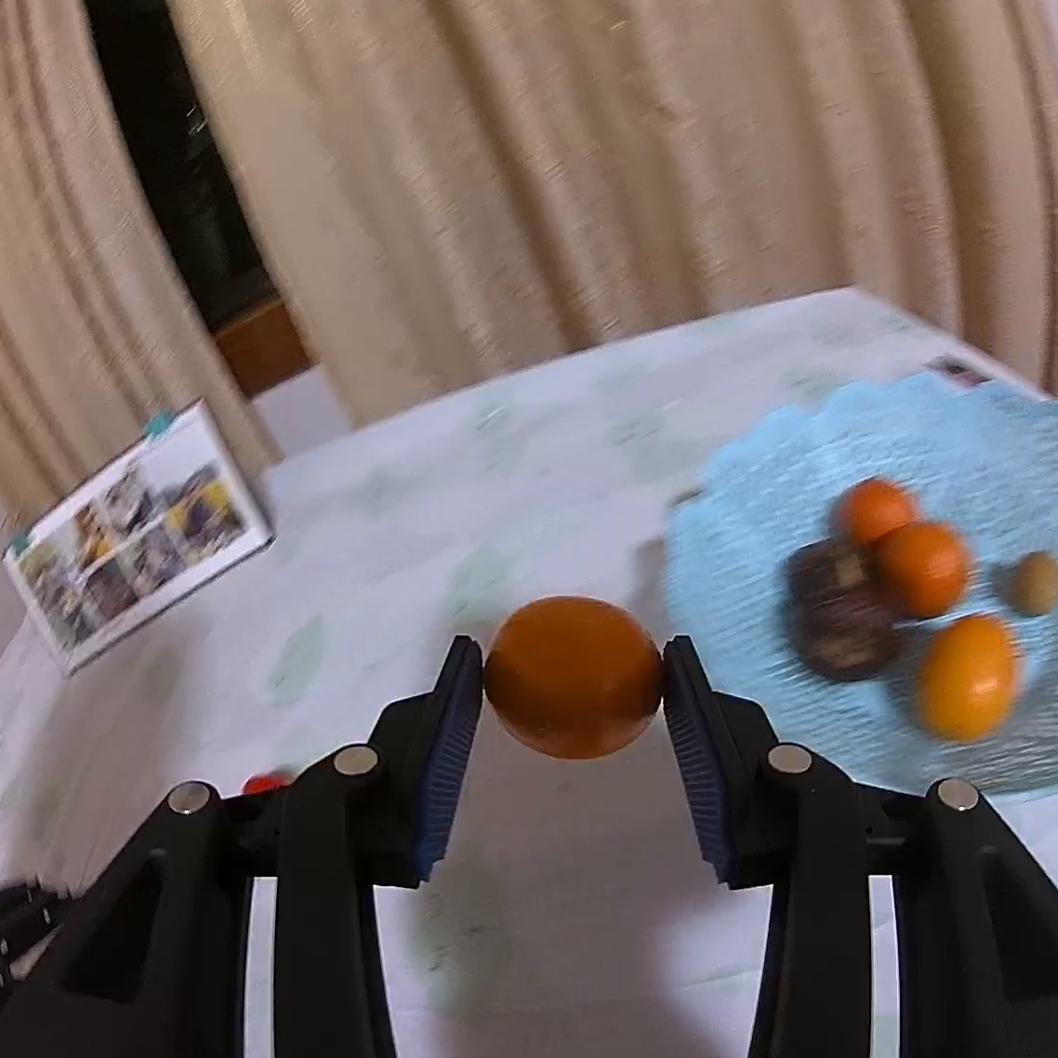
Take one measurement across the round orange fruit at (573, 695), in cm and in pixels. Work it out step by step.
Physical size ≈ 3.6 cm
Edge pixels: (573, 596), (573, 760)
Size in the image = 760 - 596 = 164 px
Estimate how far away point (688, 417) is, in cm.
38.6
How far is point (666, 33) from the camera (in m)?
0.454
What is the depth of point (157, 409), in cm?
63.6
